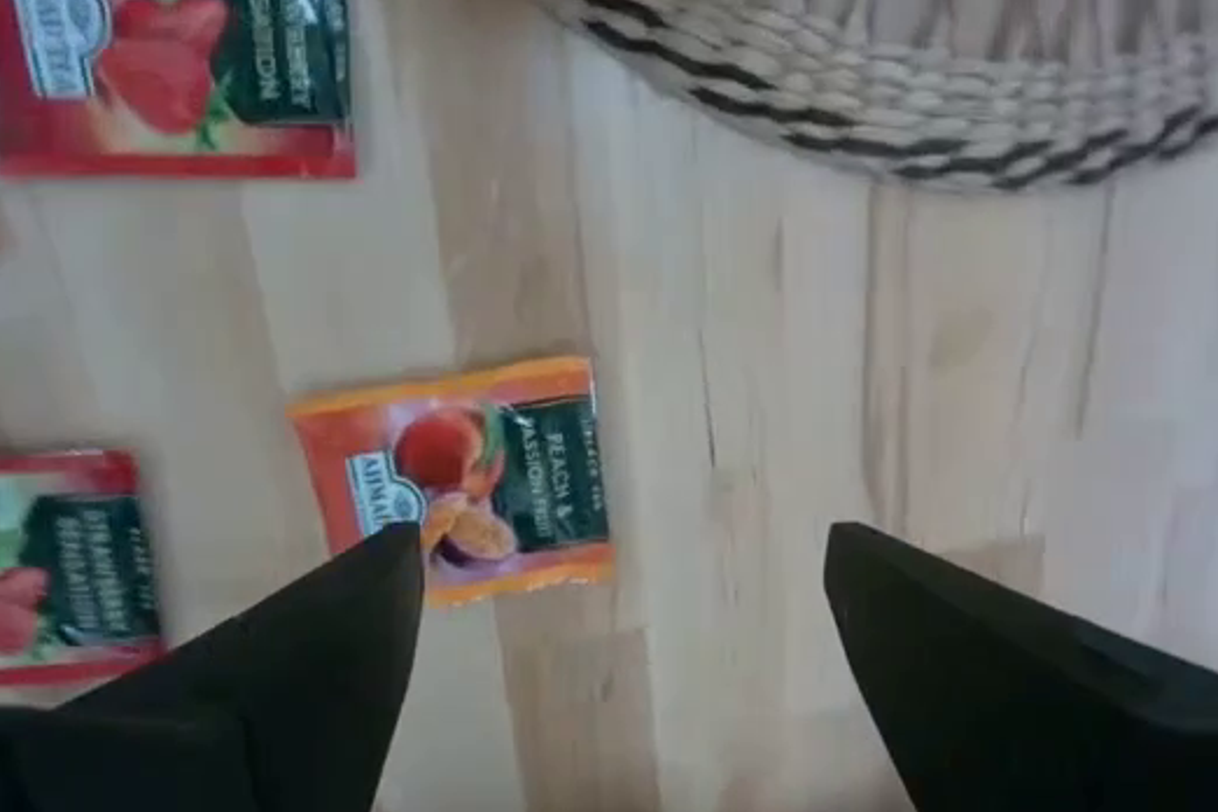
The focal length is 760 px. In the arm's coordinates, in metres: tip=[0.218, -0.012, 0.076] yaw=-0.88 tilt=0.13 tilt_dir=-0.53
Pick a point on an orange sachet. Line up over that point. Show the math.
Orange sachet: pixel (484, 470)
Where the gripper would land: (550, 379)
Error right in the picture ≈ -0.018 m
Error up in the picture ≈ -0.024 m
Picture right, in the arm's axes = (cos(yaw), sin(yaw)) = (cos(-0.88), sin(-0.88)) = (0.637, -0.771)
Picture up, in the arm's axes = (-sin(yaw), cos(yaw)) = (0.771, 0.637)
Move = error right * picture right + error up * picture up = -0.018 * (0.637, -0.771) + (-0.024) * (0.771, 0.637) = (-0.030, -0.001) m
Target = tip + move = (0.218, -0.012) + (-0.030, -0.001) = (0.188, -0.013) m
Length of the move = sqrt((-0.030)^2 + (-0.001)^2) = 0.030 m
Lined up to begin with (within 0.02 m)? 0.030 >= 0.02, so no
